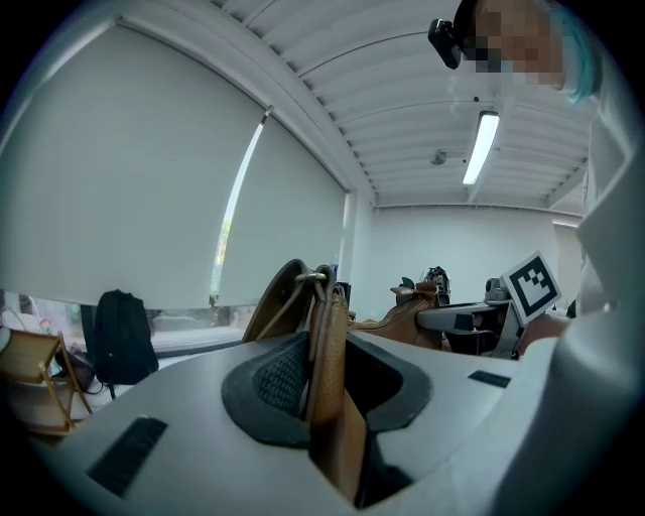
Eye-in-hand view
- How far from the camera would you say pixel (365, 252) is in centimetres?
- 282 cm
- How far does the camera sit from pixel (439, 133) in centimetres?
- 126 cm
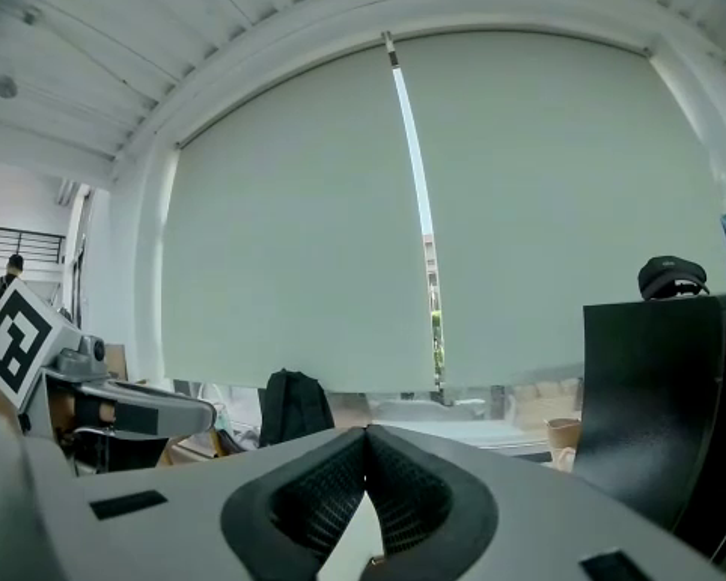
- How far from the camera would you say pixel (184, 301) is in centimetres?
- 120 cm
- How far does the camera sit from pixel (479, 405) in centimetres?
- 100 cm
